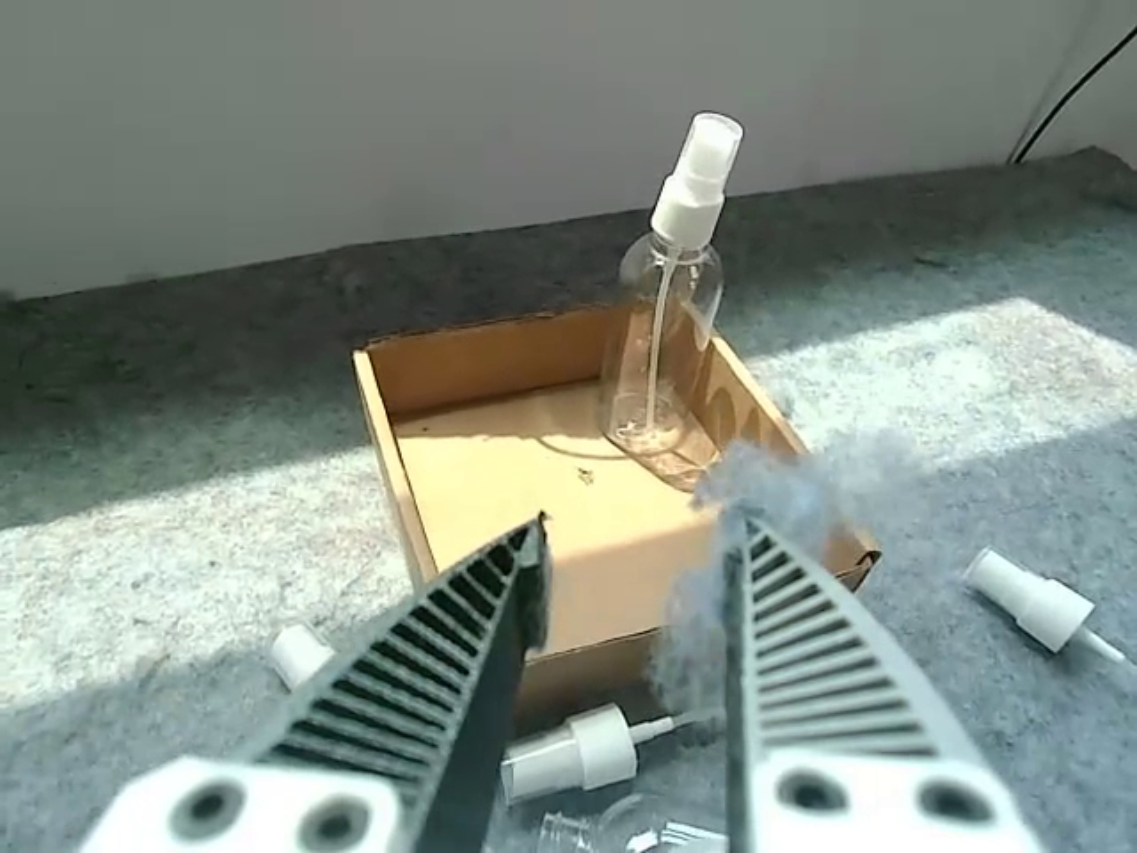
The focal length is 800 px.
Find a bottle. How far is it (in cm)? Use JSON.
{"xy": [672, 267], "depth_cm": 29.8}
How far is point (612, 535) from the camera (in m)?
0.323
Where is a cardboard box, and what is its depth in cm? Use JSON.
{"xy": [480, 413], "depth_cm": 36.2}
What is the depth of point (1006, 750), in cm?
27.8
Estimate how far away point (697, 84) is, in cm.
45.7
